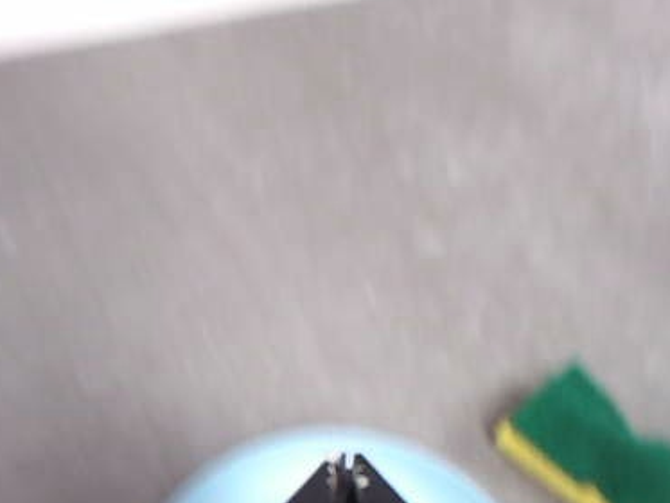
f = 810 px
> Estimate the extra distance from the camera to the cloth near column 606, row 460 compared with point column 333, row 480. Answer in m. Digits only.
0.328
> What's the distance from my viewpoint to point column 403, row 99, in m? Digits only.
0.741
> Compute the depth of point column 640, row 194 in camera coordinates. Answer in m. Digits only.
0.676
> What is the depth value of point column 142, row 444, in m? Digits only.
0.453
> checking depth order, point column 117, row 295 or point column 485, row 221 nearer the camera?
point column 117, row 295
> Give me the depth of point column 137, row 239. Answer in m. Digits only.
0.575
> Distance between the cloth near column 606, row 460 and point column 640, row 194 please
Answer in m. Digits only.
0.300
